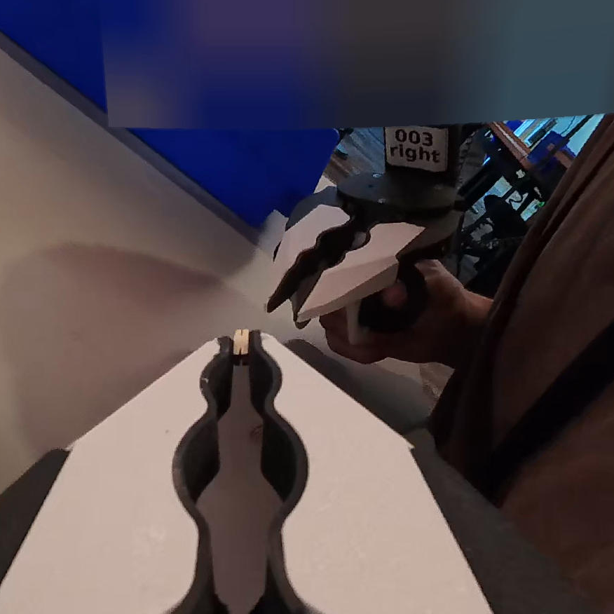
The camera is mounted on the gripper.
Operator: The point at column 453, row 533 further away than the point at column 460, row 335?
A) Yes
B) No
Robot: B) No
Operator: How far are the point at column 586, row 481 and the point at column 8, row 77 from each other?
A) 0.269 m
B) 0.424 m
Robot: B) 0.424 m
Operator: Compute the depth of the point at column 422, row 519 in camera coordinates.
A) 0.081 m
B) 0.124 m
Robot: A) 0.081 m
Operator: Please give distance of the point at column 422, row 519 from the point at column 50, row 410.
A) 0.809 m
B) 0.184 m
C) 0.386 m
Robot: B) 0.184 m
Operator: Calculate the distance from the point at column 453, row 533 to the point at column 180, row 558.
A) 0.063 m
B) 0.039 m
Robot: B) 0.039 m
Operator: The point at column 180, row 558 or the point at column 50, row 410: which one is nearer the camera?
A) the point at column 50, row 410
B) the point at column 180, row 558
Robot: B) the point at column 180, row 558
